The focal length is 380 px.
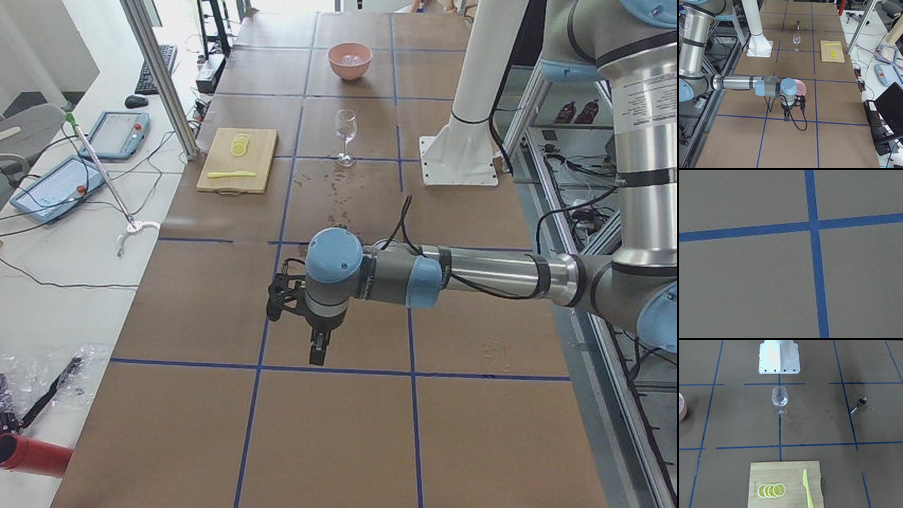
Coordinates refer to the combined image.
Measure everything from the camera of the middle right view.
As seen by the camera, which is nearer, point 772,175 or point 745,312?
point 745,312

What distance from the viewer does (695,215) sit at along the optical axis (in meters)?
0.416

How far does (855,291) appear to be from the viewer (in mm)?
396

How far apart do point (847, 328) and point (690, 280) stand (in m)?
0.170

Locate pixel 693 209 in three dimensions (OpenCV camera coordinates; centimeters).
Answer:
(-10.3, -4.6, 41.7)

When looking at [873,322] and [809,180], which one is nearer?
[873,322]

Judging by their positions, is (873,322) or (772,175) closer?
(873,322)

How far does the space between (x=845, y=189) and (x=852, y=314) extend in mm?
133

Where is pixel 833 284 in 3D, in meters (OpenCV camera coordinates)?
(0.045, 0.032, 0.398)

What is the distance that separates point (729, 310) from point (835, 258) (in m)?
0.123

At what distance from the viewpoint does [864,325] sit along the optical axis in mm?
389

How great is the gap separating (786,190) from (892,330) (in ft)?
0.604

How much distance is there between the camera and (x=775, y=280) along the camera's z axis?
0.400 metres

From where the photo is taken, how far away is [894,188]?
1.360 feet

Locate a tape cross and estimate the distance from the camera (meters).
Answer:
[813,225], 0.410 meters

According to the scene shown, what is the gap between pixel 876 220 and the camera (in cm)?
40.8

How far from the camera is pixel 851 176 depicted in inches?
16.46

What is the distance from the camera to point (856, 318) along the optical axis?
15.39 inches
